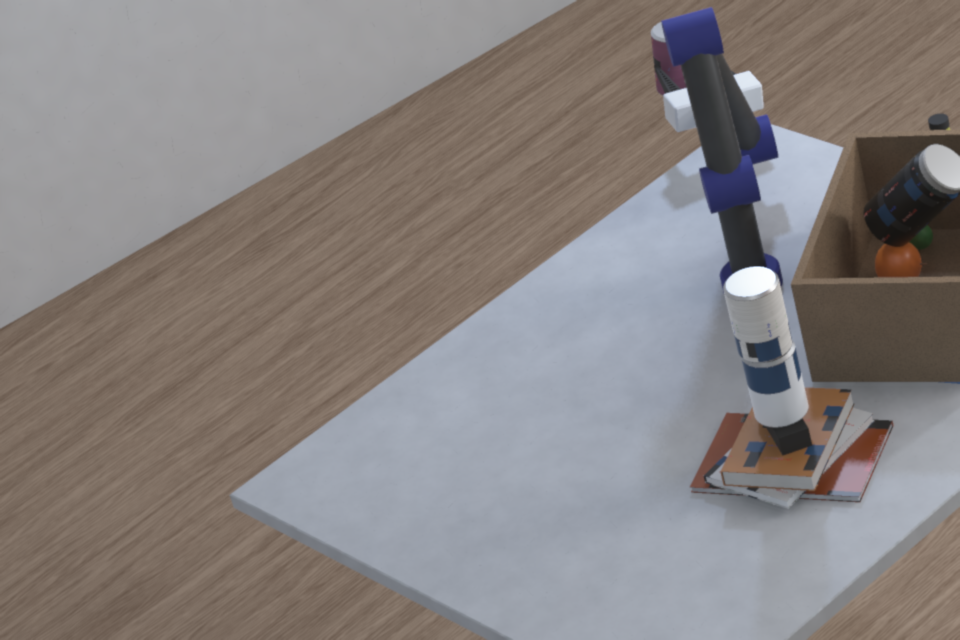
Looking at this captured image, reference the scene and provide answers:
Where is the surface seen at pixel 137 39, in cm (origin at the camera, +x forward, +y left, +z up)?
(677.0, 72.8, 59.6)

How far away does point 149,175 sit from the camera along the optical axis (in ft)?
22.667

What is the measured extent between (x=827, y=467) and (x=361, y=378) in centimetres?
215.5

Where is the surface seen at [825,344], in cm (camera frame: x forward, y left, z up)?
(444.9, -48.2, -3.4)

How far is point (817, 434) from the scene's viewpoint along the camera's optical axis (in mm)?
4318

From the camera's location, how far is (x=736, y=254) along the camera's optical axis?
15.311 ft

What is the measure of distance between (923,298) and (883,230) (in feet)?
0.759

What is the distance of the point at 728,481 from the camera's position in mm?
4311

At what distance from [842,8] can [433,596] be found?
311.4 centimetres

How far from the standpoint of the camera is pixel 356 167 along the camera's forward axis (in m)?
7.030

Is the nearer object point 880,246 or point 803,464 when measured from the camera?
point 803,464

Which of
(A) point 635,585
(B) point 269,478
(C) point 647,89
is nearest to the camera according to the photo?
(A) point 635,585

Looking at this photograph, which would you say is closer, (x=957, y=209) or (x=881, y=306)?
(x=881, y=306)

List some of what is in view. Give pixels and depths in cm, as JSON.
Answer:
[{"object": "book", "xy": [796, 467], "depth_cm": 427.0}, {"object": "jar", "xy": [914, 196], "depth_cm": 449.6}]

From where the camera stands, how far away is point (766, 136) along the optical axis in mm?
4814

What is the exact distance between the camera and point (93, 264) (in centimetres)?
690.7

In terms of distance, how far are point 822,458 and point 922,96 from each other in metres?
2.561

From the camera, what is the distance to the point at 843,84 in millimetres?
6833
